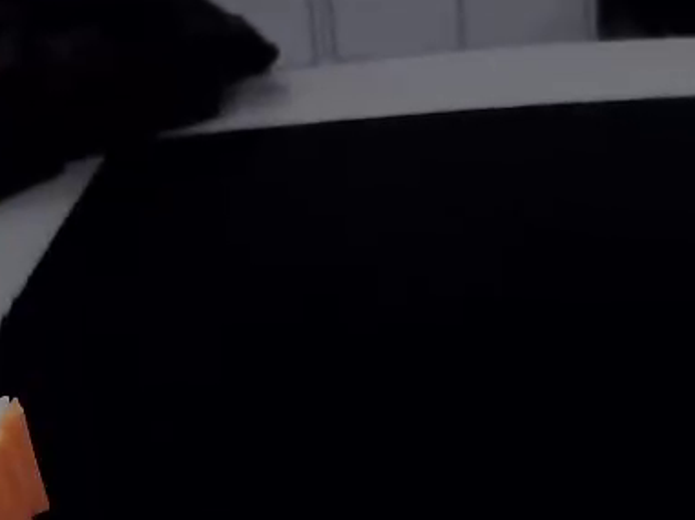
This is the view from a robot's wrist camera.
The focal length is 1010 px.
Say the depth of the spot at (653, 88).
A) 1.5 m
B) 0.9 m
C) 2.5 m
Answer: B
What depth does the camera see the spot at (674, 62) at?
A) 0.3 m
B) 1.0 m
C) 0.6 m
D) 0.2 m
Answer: B
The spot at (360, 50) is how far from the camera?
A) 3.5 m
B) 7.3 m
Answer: A
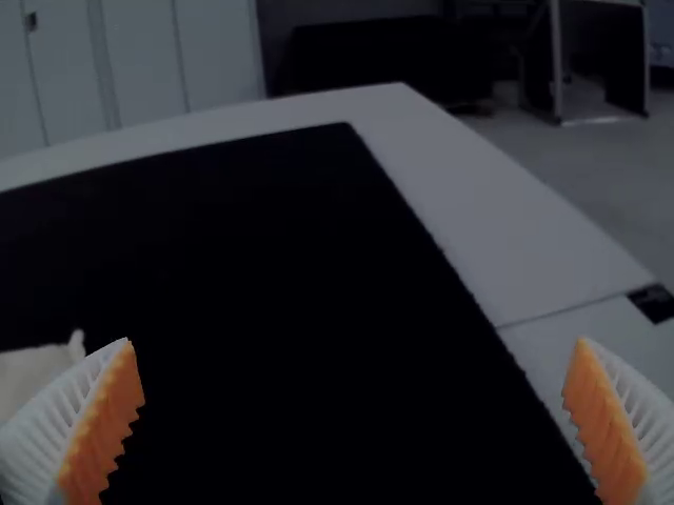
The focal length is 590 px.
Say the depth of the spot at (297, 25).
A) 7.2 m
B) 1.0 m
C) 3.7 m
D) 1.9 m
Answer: C
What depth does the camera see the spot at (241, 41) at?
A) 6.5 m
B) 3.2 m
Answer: B
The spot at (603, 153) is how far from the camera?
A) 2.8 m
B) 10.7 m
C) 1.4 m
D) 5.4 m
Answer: A
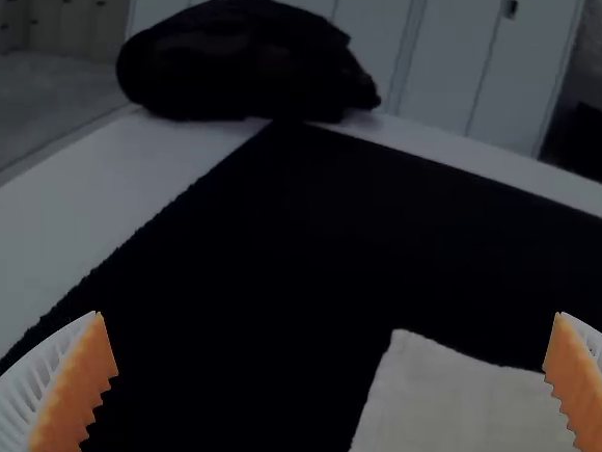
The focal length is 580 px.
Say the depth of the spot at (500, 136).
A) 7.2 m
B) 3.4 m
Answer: B
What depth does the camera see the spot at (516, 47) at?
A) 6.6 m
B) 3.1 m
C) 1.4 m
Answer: B
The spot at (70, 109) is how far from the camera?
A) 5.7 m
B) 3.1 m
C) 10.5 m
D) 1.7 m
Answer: B
